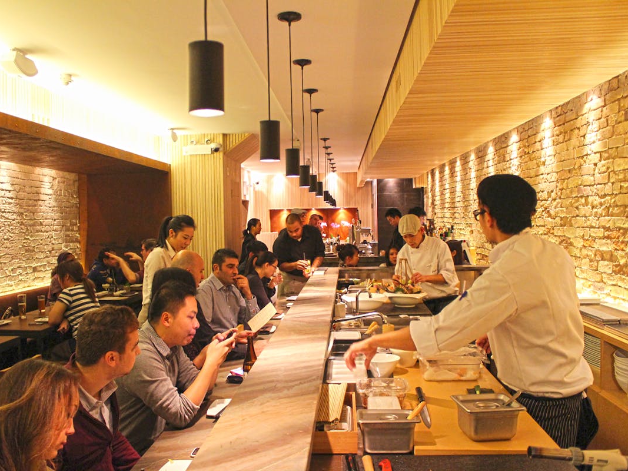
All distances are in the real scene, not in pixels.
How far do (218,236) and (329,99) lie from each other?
4.04m

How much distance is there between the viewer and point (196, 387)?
242 cm

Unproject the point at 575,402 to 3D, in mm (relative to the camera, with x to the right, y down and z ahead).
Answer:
(1023, 652, 2143)

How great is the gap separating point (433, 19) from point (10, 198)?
6.36m

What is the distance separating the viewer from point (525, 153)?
596 cm

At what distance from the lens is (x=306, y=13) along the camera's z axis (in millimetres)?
4140

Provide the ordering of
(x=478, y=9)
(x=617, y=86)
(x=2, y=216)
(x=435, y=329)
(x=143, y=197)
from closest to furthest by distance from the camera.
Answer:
(x=435, y=329), (x=478, y=9), (x=617, y=86), (x=2, y=216), (x=143, y=197)

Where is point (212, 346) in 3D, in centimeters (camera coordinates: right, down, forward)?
(-48, 53, 258)

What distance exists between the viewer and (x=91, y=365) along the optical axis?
2.01 metres

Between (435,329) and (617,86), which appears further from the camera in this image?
(617,86)

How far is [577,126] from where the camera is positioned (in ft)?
15.3

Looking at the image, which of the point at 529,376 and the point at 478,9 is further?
the point at 478,9

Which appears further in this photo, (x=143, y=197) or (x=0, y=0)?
(x=143, y=197)

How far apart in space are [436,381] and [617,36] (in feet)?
6.97

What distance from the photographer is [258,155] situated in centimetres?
1363

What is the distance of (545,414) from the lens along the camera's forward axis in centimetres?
211

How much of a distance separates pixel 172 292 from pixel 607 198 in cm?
338

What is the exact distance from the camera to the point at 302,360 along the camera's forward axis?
212cm

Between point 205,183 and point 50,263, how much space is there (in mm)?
3014

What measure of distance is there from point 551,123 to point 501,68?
1977 millimetres

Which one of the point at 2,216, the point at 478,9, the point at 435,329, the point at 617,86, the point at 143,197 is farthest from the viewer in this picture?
the point at 143,197

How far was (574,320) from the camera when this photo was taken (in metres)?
2.07

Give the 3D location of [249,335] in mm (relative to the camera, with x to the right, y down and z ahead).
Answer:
(-336, 525, 2840)
